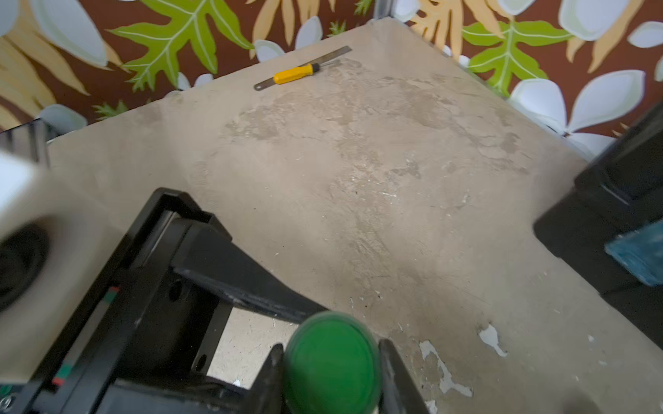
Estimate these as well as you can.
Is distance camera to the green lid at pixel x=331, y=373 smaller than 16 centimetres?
yes
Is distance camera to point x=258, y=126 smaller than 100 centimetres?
yes
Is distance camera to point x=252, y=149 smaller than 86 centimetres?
yes
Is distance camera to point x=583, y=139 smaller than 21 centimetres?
no
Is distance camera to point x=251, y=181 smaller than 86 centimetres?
yes
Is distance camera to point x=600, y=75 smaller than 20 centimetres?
no
